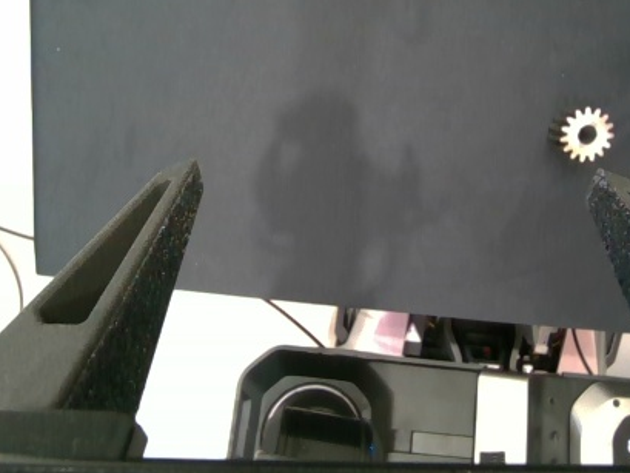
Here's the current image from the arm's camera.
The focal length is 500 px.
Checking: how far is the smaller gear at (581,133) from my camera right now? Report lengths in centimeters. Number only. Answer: 39.7
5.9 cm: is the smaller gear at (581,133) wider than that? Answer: no
